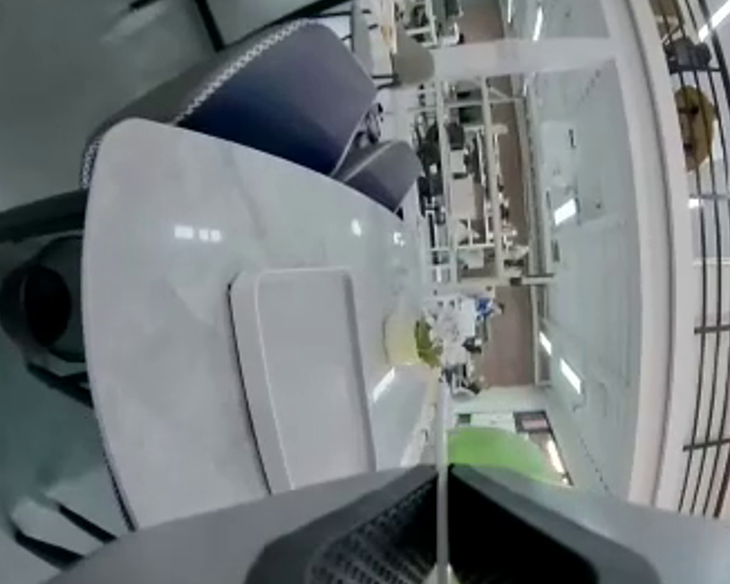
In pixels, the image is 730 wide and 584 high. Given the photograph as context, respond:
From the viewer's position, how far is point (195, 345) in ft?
0.994

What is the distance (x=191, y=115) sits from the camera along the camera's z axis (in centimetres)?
34.9

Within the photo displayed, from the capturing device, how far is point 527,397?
3.958 meters

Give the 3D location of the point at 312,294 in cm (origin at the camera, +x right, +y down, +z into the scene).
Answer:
(-7.5, 0.3, 48.8)

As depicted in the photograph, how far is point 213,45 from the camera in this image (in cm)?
116.0

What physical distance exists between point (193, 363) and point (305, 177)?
1.008ft

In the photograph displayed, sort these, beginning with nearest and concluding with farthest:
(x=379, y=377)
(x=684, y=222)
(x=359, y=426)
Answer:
(x=359, y=426), (x=379, y=377), (x=684, y=222)

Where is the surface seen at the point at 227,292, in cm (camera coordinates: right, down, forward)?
(-13.9, 0.0, 34.3)

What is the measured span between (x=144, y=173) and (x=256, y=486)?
0.331 m

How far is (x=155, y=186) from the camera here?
259 millimetres

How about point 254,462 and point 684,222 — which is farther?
point 684,222

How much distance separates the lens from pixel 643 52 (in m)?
1.979

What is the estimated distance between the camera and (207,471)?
299mm

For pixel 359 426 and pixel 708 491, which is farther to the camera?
pixel 708 491

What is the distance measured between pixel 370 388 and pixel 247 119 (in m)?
0.567

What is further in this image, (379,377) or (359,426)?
(379,377)

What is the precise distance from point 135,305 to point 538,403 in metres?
4.560

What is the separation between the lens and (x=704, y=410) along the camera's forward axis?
207.8 cm

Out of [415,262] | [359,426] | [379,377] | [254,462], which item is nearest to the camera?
[254,462]

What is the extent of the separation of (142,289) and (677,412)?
134.43 inches

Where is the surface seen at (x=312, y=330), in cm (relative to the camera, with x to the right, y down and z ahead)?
(-7.5, 5.4, 48.7)

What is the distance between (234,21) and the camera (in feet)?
3.961

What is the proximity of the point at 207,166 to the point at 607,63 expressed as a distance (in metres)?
3.467
